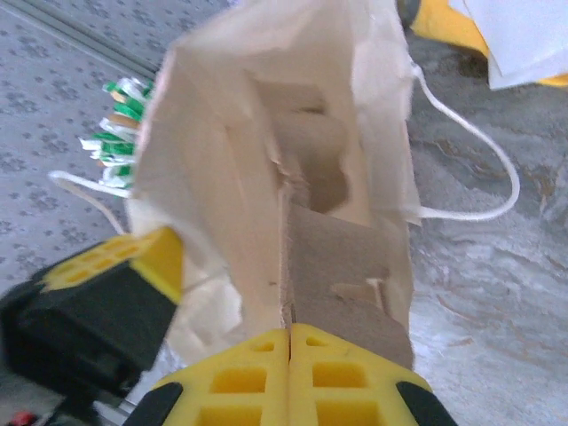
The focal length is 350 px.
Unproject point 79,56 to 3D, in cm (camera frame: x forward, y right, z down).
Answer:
(72.7, -43.6, -33.3)

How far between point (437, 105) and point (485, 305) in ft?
0.740

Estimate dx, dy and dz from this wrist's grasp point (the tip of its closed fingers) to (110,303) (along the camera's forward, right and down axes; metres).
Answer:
(0.059, -0.078, 0.004)

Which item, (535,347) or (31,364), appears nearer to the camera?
(31,364)

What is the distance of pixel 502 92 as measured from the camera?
359 millimetres

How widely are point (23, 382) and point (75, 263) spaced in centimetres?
6.7

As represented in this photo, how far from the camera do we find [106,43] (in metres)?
0.749

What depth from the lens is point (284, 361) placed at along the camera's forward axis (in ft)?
0.234

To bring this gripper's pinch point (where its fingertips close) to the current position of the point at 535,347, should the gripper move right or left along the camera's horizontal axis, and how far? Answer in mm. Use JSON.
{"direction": "right", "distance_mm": 222}

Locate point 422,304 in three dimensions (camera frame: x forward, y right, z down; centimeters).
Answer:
(36.9, 14.7, 9.8)

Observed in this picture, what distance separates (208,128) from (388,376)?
0.532 ft

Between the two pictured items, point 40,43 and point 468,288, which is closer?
point 468,288

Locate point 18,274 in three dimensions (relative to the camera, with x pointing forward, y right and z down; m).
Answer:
(0.617, -0.481, 0.110)

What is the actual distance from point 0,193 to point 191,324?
61.7 centimetres

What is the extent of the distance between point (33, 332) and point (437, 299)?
0.346m

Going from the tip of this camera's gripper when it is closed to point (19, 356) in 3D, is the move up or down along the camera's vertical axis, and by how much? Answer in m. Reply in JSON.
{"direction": "down", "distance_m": 0.018}

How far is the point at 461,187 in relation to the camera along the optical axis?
36.7 centimetres

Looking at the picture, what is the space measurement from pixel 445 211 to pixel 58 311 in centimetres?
35.2

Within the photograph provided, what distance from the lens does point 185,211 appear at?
0.616ft

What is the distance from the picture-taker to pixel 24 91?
0.644 meters

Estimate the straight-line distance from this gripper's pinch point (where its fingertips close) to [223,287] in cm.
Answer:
11.4

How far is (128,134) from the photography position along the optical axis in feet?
1.430

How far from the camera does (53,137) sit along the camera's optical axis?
0.679 metres

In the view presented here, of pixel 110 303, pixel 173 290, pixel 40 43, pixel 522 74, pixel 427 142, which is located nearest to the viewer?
pixel 110 303

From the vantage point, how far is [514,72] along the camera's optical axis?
31.8cm

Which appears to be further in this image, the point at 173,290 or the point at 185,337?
the point at 185,337

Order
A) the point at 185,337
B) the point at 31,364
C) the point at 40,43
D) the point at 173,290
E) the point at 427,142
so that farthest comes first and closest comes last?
the point at 40,43 > the point at 427,142 > the point at 185,337 > the point at 173,290 > the point at 31,364
